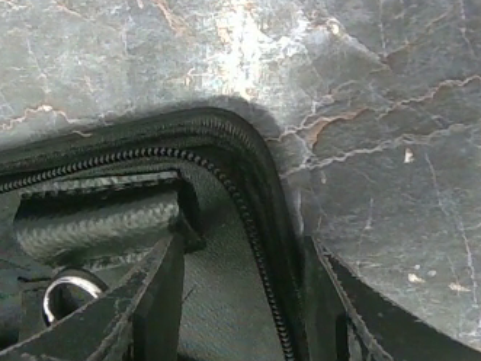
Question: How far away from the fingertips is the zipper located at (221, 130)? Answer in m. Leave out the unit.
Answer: 0.03

